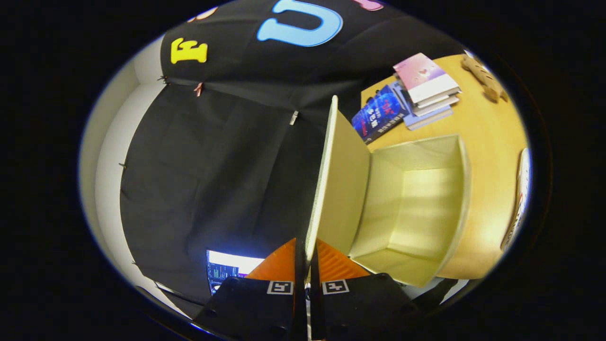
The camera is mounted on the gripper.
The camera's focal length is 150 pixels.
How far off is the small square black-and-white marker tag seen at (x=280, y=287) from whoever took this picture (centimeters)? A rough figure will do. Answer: It's roughly 6 centimeters from the lens.
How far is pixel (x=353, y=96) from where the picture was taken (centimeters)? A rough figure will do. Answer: Around 78 centimeters.
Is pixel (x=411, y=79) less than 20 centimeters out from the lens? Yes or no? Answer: no
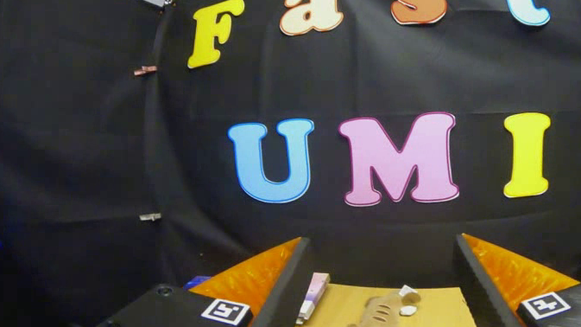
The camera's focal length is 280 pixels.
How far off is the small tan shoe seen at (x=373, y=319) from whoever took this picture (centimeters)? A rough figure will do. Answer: It's roughly 57 centimeters from the lens.
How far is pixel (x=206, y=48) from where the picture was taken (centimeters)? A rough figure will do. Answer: Around 111 centimeters.
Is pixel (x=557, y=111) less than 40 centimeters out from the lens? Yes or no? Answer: no
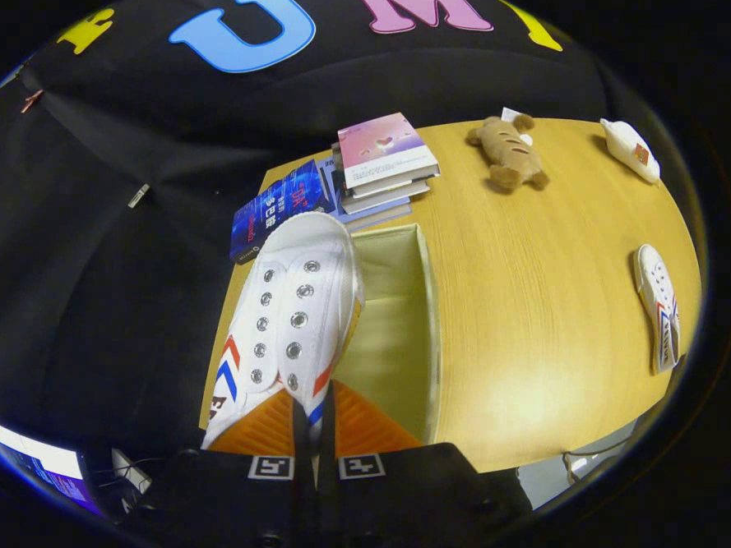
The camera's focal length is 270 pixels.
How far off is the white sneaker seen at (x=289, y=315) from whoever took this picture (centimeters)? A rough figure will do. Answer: It's roughly 14 centimeters from the lens.
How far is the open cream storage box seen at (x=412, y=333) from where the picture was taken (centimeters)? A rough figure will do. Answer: Around 36 centimeters.
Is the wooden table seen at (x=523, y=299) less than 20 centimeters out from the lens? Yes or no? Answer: no
